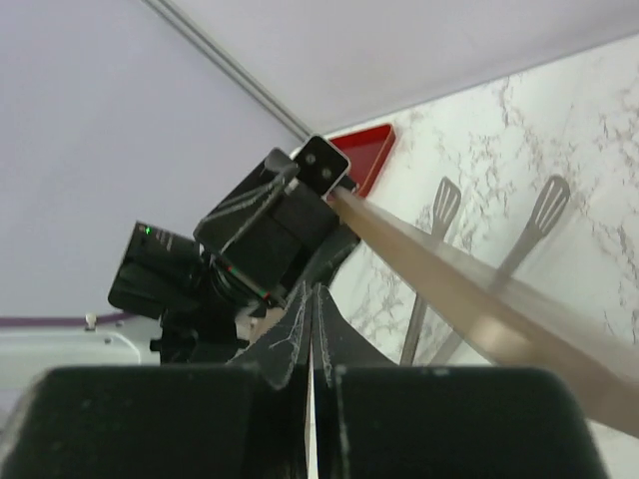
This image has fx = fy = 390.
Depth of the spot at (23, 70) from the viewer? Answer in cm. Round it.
67 cm
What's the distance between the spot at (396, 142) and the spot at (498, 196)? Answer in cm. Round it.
26 cm
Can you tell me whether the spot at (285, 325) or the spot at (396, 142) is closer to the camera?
The spot at (285, 325)
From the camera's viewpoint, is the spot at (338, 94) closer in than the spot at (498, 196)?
No
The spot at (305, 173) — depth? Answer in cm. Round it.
33 cm
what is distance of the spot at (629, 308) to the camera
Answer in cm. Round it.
30 cm
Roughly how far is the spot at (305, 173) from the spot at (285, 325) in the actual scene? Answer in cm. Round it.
24 cm
